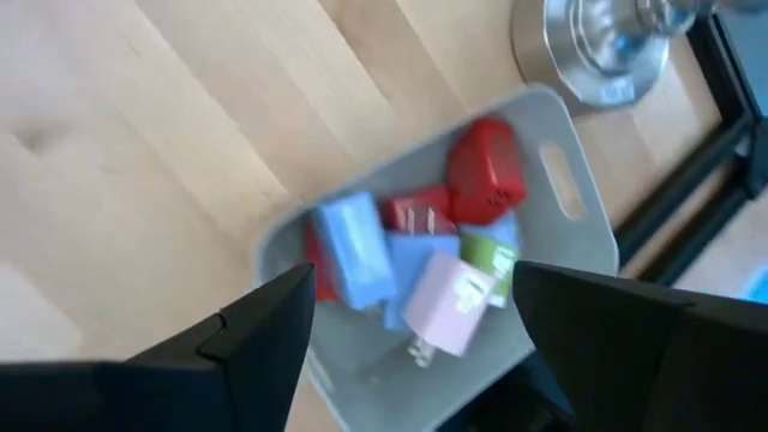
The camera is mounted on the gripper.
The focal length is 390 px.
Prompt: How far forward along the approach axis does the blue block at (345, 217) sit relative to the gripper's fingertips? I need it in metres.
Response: roughly 0.094 m

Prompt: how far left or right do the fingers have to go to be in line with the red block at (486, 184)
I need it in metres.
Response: 0.052 m right

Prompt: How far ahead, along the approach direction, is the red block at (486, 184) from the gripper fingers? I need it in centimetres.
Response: roughly 13.1 cm

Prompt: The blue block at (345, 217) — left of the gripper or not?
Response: yes

